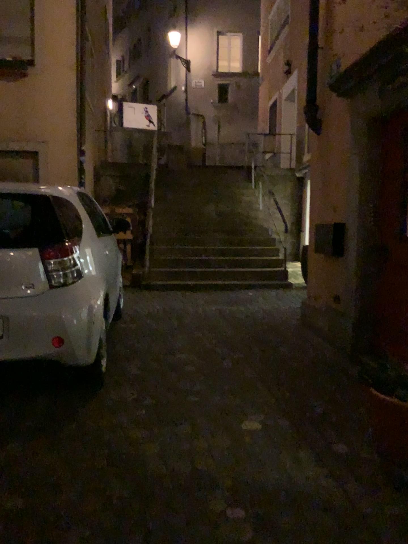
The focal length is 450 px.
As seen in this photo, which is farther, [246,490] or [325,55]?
[325,55]

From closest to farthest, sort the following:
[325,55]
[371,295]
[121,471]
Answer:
[121,471], [371,295], [325,55]

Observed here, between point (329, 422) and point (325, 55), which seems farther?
point (325, 55)

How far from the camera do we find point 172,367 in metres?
3.61

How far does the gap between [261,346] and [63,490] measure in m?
2.38

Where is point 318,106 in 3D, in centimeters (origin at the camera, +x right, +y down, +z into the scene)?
(115, -159, 450)

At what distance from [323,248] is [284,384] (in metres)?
1.64

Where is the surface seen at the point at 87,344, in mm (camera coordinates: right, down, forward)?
(-739, 498, 2889)

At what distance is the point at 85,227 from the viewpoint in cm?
327

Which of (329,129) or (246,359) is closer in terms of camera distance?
(246,359)

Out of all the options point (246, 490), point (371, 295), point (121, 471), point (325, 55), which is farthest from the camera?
point (325, 55)

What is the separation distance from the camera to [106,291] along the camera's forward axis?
4.70 meters

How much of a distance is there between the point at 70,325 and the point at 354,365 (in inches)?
86.0

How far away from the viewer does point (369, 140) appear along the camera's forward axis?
147 inches

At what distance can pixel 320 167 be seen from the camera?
14.8 feet

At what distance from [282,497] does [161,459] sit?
2.14ft

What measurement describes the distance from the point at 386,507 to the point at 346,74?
2.06 m

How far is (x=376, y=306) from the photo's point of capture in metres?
3.74

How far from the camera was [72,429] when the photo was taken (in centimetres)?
266

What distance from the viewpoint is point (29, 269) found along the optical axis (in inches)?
111

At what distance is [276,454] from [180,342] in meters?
2.01

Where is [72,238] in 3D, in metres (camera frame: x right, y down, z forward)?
(-0.90, -0.19, 3.10)

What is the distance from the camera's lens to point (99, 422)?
272 centimetres
